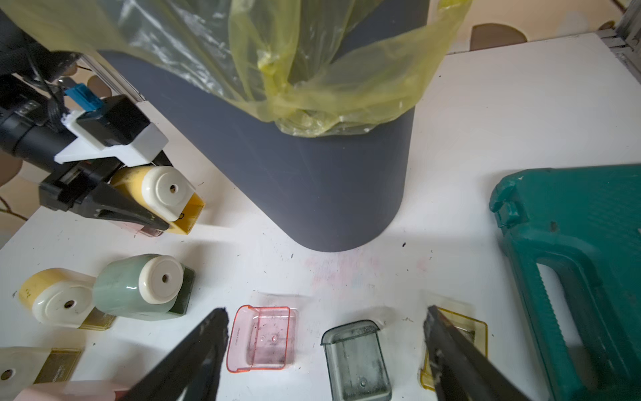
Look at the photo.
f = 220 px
In the real scene, the point at column 137, row 281 and the point at column 196, row 141 are separated by 0.192 m, point to point.
From the viewpoint of this photo, the point at column 196, row 141 is 0.140 m away.
In this photo, of the point at column 137, row 281 and the point at column 357, row 82, the one closer to the camera is the point at column 357, row 82.
The range from the camera to the point at column 292, row 71 is 0.086 m.
Measured from the camera, the point at column 69, row 311 is 0.266 m away.
